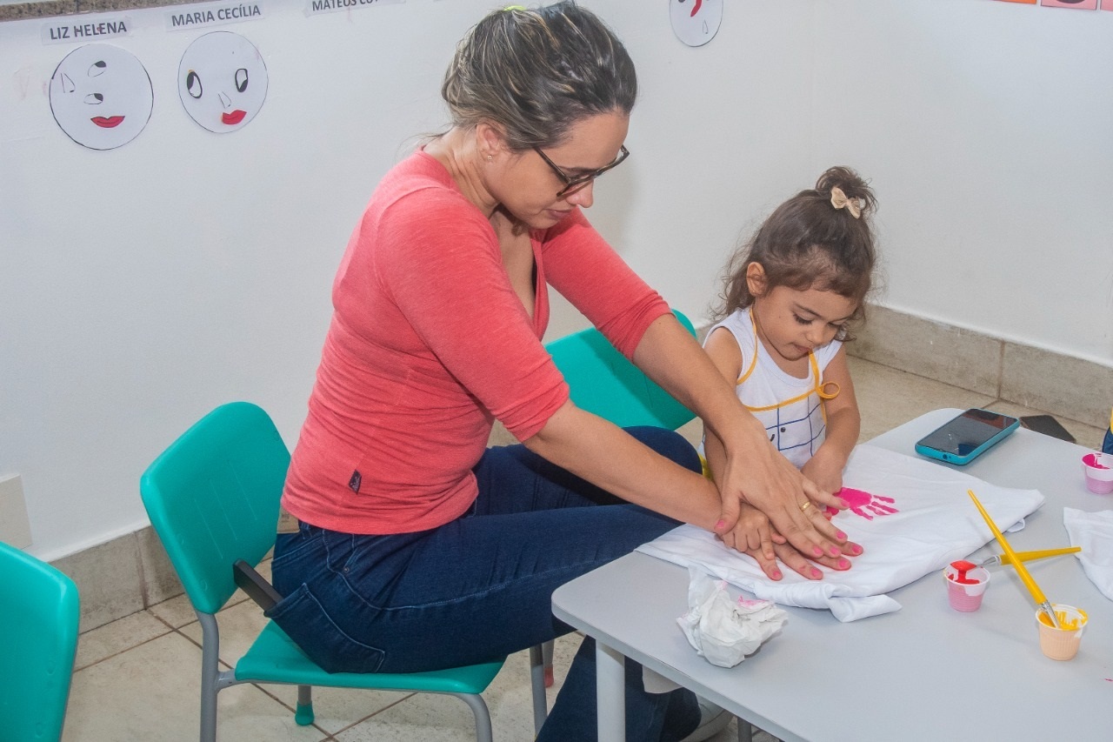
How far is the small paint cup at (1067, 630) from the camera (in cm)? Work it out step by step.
Edge pixels: (1062, 604), (1062, 661)
Actual size across the view ≈ 5.6 cm
Size in pixels = 661 − 604 = 57 px
Focal length ≈ 1150 px
Distance from the camera = focal length × actual size ÷ size in pixels = 1150 × 5.6 ÷ 57 = 113.0 cm
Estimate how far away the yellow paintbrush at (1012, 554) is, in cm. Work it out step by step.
Edge pixels: (967, 490), (1059, 627)
Actual size across the view ≈ 17.7 cm
Size in pixels = √((1059 − 967)² + (627 − 490)²) = 165 px
Distance from the camera = focal length × actual size ÷ size in pixels = 1150 × 17.7 ÷ 165 = 123.4 cm
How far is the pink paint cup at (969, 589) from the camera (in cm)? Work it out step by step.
Edge pixels: (966, 560), (966, 612)
Actual size across the view ≈ 5.4 cm
Size in pixels = 612 − 560 = 52 px
Distance from the camera = focal length × actual size ÷ size in pixels = 1150 × 5.4 ÷ 52 = 119.4 cm
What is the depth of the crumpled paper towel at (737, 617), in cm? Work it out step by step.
Edge pixels: (689, 574), (786, 619)
Actual size across the view ≈ 10.5 cm
Size in pixels = √((786 − 689)² + (619 − 574)²) = 107 px
Distance from the camera = focal length × actual size ÷ size in pixels = 1150 × 10.5 ÷ 107 = 112.9 cm
